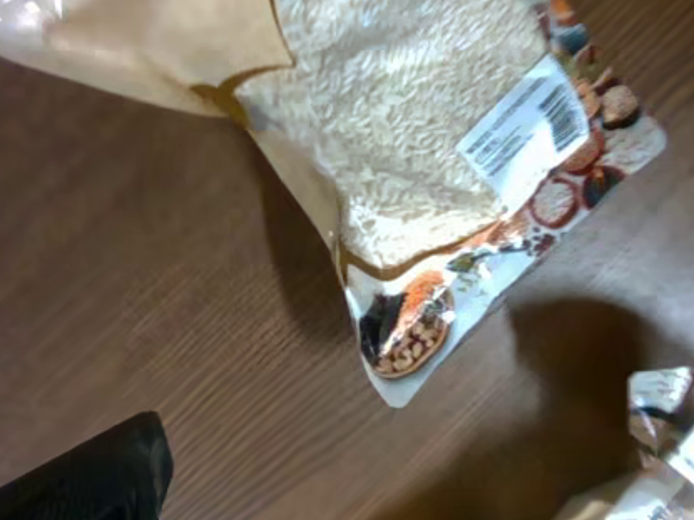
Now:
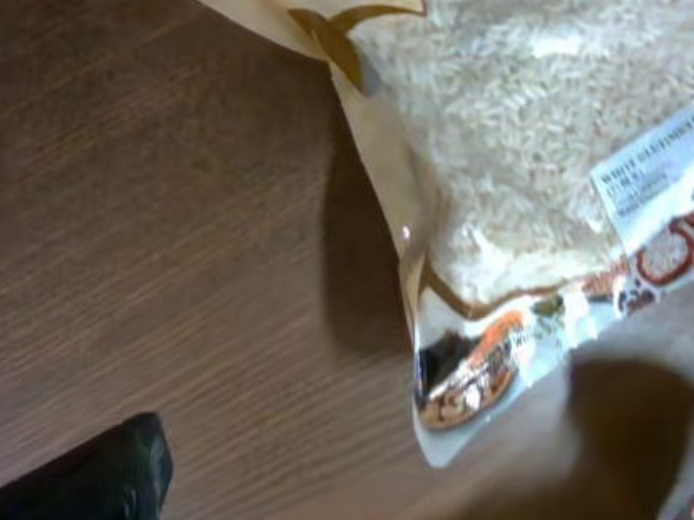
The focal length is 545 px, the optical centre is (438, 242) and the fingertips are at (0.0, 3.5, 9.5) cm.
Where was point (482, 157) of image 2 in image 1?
[361, 156]
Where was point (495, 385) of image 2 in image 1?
[435, 336]
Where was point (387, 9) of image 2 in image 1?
[263, 69]
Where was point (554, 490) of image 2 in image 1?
[529, 424]
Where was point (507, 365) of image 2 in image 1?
[442, 318]
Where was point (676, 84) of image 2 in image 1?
[508, 66]
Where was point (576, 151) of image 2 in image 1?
[440, 135]
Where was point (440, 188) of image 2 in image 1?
[335, 186]
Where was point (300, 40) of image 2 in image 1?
[204, 107]
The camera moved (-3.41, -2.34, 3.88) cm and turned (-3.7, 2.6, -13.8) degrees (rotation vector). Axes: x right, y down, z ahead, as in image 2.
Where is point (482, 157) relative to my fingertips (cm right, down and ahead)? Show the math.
Same point in image 1: (361, 156)
Lens distortion: small
Corrected for the turn = (361, 156) rotated by (3.7, -2.6, 13.8) degrees = (362, 100)
Shift in x = 362 - 482 = -120 px
Pixels from centre = 362 - 438 = -76 px
Depth = (focal length * move right - pixels from centre * move ahead) / shift = (545 * (-3.41) - (-76) * 3.88) / (-120) = (-1858.45 - (-294.88)) / (-120) = -1563.57 / (-120) = 13.0 cm
Right of the camera = (x - centre x) * depth / focal length = (482 - 438) * 13.0 / 545 = 1.0 cm
Down from the camera = (y - centre y) * depth / focal length = (157 - 242) * 13.0 / 545 = -2.0 cm
Offset = (right, down, depth) - fingertips = (1.0, -2.0, 13.0) - (0.0, 3.5, 9.5) = (1.0, -5.5, 3.5) cm
Between the fingers? no
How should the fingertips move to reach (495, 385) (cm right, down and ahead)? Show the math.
Same point in image 1: (435, 336)
Lens distortion: small
Corrected for the turn = (435, 336) rotated by (3.7, -2.6, 13.8) degrees = (393, 294)
Shift in x = 393 - 495 = -102 px
Pixels from centre = 393 - 438 = -45 px
Depth = (focal length * move right - pixels from centre * move ahead) / shift = (545 * (-3.41) - (-45) * 3.88) / (-102) = (-1858.45 - (-174.6)) / (-102) = -1683.85 / (-102) = 16.5 cm
Right of the camera = (x - centre x) * depth / focal length = (495 - 438) * 16.5 / 545 = 1.7 cm
Down from the camera = (y - centre y) * depth / focal length = (385 - 242) * 16.5 / 545 = 4.3 cm
Offset = (right, down, depth) - fingertips = (1.7, 4.3, 16.5) - (0.0, 3.5, 9.5) = (1.7, 0.8, 7.0) cm
Between the fingers? no
